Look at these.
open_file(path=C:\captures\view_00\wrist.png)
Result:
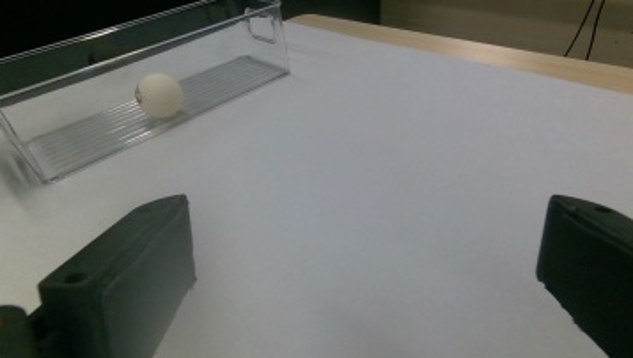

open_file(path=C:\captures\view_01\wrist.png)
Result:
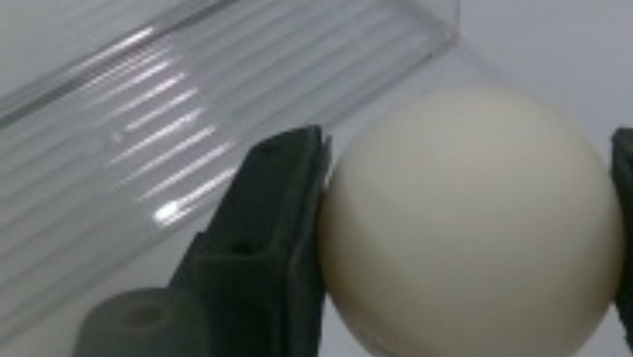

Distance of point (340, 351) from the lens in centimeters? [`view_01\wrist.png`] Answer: 21.3 cm
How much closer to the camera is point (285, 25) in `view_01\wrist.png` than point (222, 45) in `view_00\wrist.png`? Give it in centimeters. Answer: 5.5 cm
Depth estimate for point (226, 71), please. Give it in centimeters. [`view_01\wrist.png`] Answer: 28.6 cm
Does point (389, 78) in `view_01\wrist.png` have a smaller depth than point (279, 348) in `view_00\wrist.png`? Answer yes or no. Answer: no
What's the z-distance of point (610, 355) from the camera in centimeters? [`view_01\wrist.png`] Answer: 20.0 cm
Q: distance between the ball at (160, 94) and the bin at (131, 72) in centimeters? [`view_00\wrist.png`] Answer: 2.9 cm
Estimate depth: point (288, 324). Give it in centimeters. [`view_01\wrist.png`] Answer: 7.8 cm
